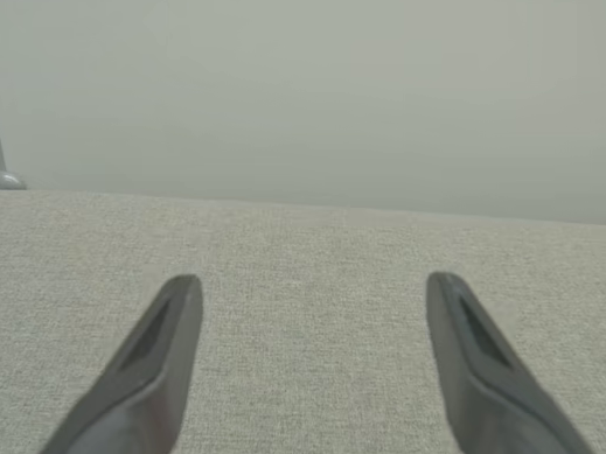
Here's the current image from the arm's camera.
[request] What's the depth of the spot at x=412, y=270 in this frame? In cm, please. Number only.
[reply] 38.0
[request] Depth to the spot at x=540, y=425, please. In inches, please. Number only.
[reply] 2.8
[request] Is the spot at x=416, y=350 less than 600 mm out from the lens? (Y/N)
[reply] Y.
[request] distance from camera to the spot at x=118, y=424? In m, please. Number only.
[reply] 0.071
